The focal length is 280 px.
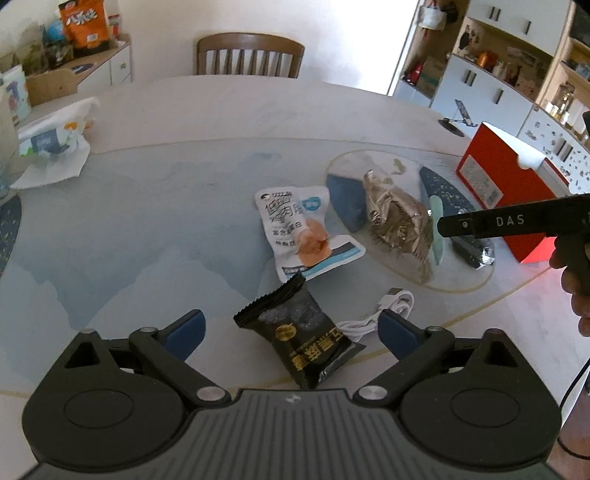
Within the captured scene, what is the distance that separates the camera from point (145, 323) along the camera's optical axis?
0.172m

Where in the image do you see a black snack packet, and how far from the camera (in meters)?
(299, 338), 0.157 meters

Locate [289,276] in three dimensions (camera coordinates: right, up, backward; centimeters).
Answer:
(-0.2, -2.2, -20.3)

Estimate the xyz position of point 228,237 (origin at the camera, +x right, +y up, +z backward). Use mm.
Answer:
(-55, 8, -236)

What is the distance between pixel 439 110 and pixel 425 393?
294.2cm

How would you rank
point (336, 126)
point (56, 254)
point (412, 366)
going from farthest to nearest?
point (336, 126) > point (56, 254) > point (412, 366)

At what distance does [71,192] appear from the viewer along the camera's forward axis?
232 mm

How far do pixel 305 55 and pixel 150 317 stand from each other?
131.5 cm

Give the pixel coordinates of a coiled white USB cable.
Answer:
(367,324)

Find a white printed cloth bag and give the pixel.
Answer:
(55, 144)

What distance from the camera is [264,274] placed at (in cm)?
21.9

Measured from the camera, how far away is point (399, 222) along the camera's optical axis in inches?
9.49

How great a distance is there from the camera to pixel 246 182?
0.288 metres

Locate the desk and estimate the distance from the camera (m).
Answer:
(148, 207), 0.240 m

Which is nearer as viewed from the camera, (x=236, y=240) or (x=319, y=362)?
(x=319, y=362)

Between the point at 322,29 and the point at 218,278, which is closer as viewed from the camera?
the point at 218,278

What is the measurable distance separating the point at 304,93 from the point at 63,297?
1.759ft

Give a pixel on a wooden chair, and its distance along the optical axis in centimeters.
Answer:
[254, 57], 100.3 centimeters

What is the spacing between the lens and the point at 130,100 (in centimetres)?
39.3

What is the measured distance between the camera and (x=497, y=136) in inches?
12.44

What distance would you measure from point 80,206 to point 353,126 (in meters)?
0.424

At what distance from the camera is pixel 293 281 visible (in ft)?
0.602
